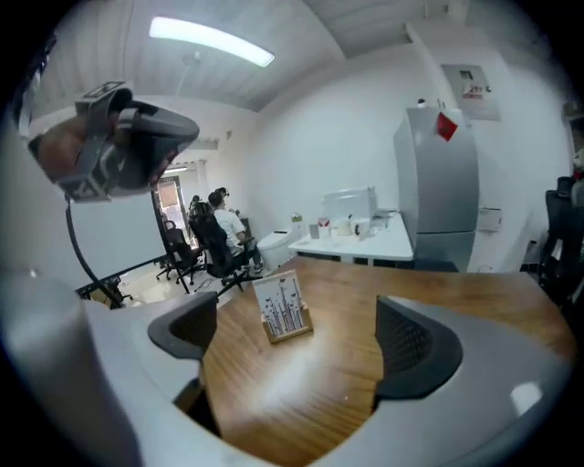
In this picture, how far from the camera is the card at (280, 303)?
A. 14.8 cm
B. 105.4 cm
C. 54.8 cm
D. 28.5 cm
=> D.
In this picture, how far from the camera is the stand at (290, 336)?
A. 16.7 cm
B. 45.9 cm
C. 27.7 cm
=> C.
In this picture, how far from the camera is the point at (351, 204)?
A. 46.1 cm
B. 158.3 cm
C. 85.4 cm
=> C.
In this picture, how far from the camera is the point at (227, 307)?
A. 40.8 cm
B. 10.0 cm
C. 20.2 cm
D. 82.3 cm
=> A.
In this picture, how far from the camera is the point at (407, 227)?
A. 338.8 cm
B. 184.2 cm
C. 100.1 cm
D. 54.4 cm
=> C.
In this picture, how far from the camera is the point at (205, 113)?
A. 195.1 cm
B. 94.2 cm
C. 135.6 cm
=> A.
